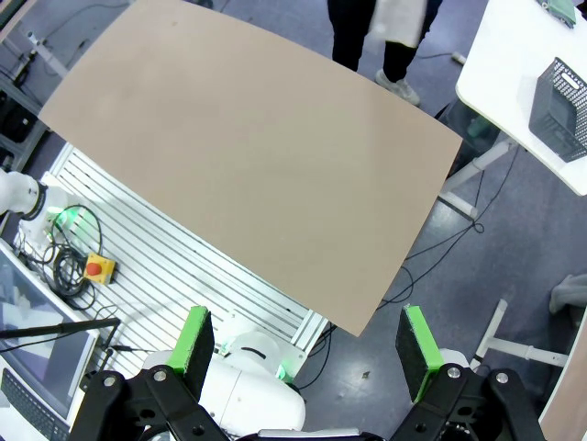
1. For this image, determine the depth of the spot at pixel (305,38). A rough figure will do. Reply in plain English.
The z-distance from the camera to the spot at pixel (305,38) is 188 centimetres.
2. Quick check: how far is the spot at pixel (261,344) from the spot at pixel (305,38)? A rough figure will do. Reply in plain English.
From the spot at pixel (261,344) to the spot at pixel (305,38) it is 186 centimetres.
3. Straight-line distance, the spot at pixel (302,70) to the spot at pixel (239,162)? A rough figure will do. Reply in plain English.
As the crow flies, the spot at pixel (302,70) to the spot at pixel (239,162) is 32 centimetres.
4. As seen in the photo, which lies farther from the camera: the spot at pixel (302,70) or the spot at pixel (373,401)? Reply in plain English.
From the camera's viewpoint, the farther of the spot at pixel (302,70) and the spot at pixel (373,401) is the spot at pixel (373,401).
